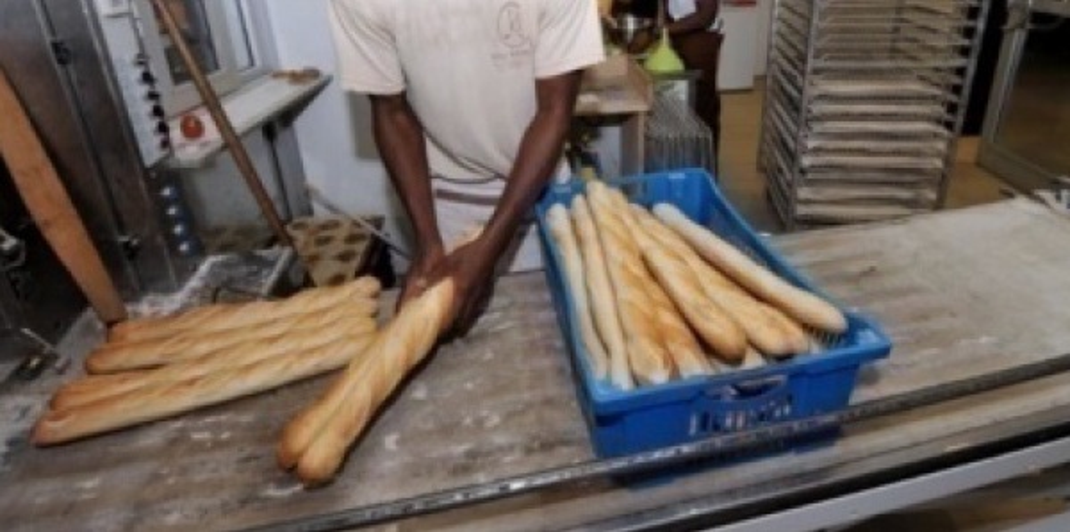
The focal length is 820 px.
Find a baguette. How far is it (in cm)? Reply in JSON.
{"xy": [189, 395], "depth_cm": 126.3}
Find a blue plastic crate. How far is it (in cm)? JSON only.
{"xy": [705, 391], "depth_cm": 107.2}
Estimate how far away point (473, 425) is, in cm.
124.3
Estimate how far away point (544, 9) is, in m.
1.767
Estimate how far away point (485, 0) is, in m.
1.753
